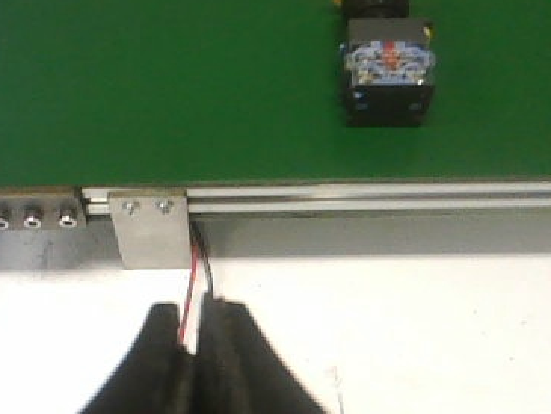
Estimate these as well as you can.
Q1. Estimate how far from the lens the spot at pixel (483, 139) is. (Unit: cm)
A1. 32.4

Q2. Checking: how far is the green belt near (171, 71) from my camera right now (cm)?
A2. 33.6

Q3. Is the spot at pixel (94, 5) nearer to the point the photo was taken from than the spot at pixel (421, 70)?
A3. No

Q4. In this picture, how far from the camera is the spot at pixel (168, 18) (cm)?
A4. 35.3

